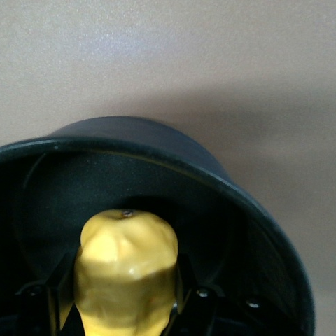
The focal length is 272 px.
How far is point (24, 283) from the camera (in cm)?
18.3
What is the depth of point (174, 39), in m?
0.149
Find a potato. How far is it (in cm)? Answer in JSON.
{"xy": [125, 269], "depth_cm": 12.9}
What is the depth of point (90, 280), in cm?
13.2
